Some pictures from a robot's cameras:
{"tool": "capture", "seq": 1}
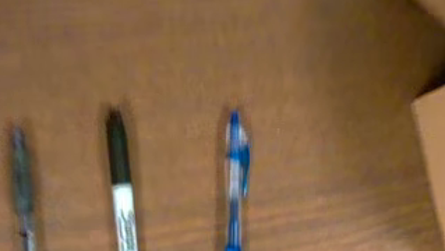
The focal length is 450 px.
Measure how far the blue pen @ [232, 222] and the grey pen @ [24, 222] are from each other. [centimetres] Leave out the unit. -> 13.3
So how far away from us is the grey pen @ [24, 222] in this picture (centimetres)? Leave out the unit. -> 29.5
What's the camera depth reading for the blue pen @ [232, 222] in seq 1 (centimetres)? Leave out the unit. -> 29.2
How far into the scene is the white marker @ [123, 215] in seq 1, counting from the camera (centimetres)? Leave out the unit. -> 28.7
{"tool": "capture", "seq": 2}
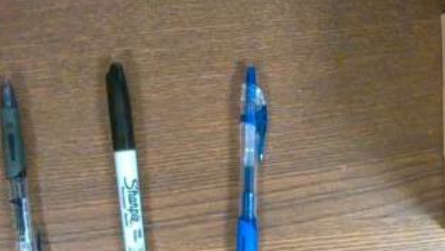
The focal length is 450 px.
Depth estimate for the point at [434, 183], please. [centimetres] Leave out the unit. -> 26.8
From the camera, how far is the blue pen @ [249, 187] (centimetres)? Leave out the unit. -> 26.5
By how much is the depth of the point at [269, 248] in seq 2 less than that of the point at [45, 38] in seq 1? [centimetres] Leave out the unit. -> 4.7
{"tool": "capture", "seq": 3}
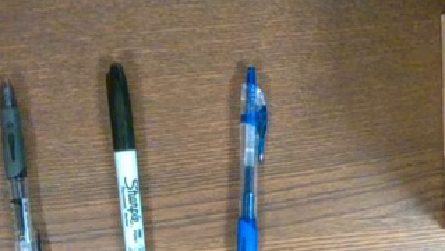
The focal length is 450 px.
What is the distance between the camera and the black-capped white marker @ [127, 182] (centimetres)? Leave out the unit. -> 26.0
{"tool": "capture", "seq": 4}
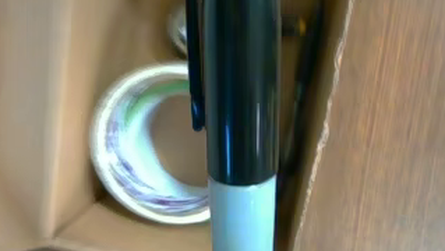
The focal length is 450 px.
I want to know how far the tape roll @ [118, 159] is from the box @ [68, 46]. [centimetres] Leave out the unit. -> 7.2
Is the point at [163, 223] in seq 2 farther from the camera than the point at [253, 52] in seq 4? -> yes
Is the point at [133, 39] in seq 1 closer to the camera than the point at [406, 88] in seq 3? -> no
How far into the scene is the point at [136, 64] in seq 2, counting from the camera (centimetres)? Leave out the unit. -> 27.4
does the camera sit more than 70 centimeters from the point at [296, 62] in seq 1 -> no
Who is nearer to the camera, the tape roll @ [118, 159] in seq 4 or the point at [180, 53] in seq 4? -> tape roll @ [118, 159] in seq 4
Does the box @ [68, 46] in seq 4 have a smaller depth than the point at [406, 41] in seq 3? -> yes
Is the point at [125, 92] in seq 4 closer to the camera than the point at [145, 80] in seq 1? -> yes
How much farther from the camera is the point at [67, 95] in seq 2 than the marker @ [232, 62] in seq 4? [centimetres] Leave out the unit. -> 20.1
